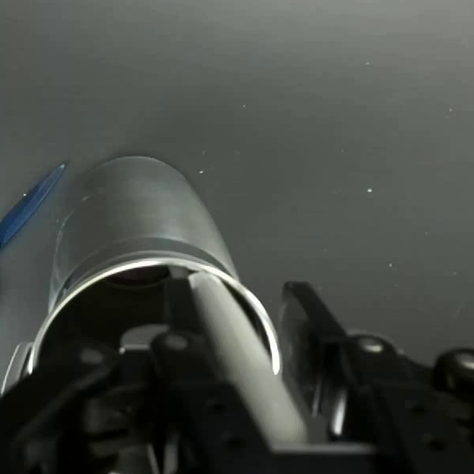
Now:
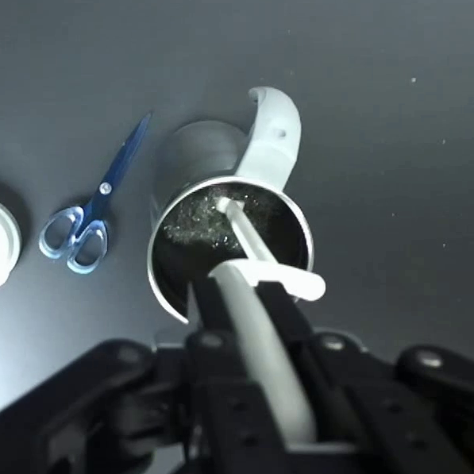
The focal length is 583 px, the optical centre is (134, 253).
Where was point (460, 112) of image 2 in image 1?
[413, 230]
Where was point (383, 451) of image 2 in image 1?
on the gripper
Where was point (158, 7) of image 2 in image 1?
[95, 37]
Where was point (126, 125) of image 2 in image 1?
[31, 170]
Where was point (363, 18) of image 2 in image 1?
[326, 104]
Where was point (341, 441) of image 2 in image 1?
on the gripper
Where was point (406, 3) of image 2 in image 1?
[374, 97]
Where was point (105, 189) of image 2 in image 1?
out of view
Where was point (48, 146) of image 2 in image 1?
out of view
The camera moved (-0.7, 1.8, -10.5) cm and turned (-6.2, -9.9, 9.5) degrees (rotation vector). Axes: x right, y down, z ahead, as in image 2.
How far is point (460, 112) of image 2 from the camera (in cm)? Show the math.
In image 1: (413, 230)
Lens distortion: small
With the camera's turn undone = (413, 230) rotated by (6.2, 9.9, -9.5) degrees = (540, 100)
Disparity in x = 540 - 460 = 80 px
Pixels from centre = 540 - 134 = 406 px
Depth = (focal length × move right - pixels from centre × move ahead) / disparity = (583 × (-0.7) - 406 × (-10.5)) / 80 = (-408.1 - (-4263)) / 80 = 3854.9 / 80 = 48.2 cm
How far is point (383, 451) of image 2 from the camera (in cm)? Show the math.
In image 1: it moves with the camera, so can't triangulate
Estimated depth ≈ 8.8 cm
